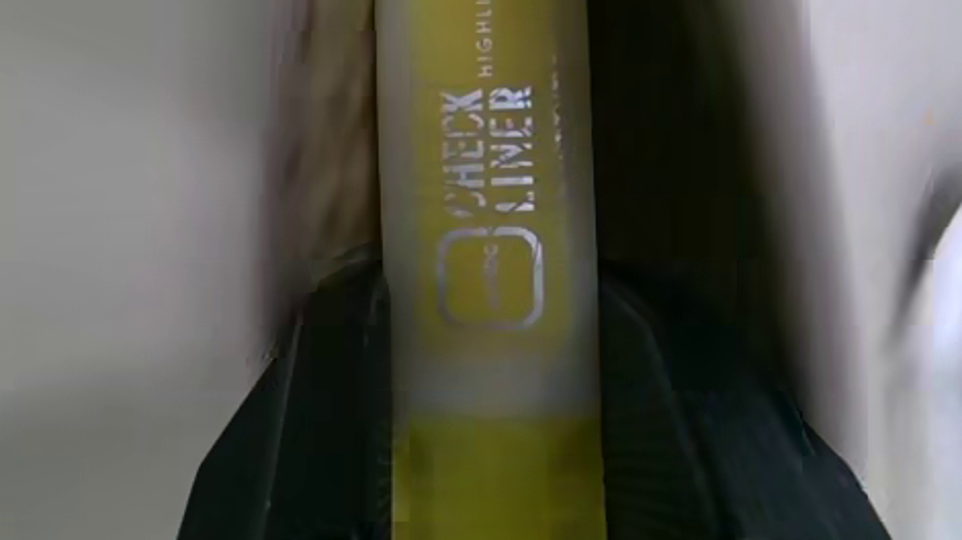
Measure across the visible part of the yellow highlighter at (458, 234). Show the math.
True span ≈ 2.3 cm
Edge pixels: (384, 236), (595, 232)
Span in the image = √((595 - 384)² + (236 - 232)²) = 211 px
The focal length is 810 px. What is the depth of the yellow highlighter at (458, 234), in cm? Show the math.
Depth = focal length · true span / span in the image = 810 · 2.3 / 211 = 8.8 cm
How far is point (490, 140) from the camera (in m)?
0.089
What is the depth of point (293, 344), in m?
0.078
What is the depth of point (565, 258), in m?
0.087
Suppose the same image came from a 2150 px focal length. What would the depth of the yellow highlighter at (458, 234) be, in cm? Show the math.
Depth = focal length · true span / span in the image = 2150 · 2.3 / 211 = 23.4 cm
